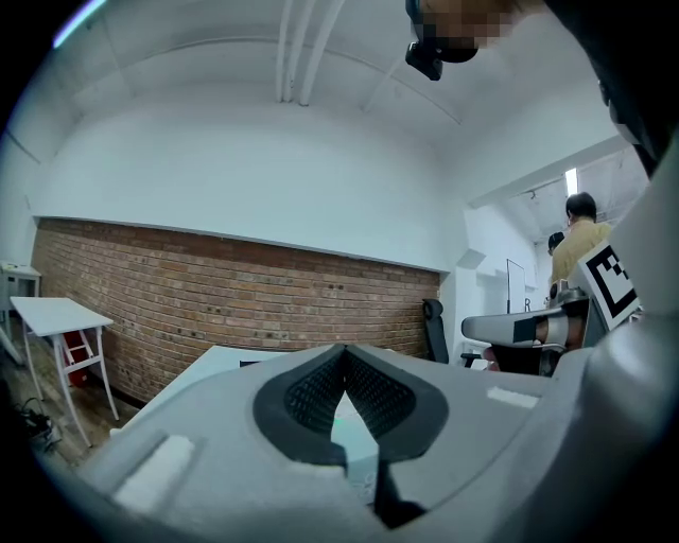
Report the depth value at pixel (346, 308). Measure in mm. Estimated at 1114 mm.
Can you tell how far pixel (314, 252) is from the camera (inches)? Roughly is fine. About 43 in.
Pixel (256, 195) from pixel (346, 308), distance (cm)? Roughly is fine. They're about 95 cm apart.
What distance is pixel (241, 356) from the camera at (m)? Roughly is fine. 0.71 m, roughly.
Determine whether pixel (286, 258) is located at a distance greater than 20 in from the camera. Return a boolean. True
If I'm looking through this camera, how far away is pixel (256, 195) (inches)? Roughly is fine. It's about 34 in away.
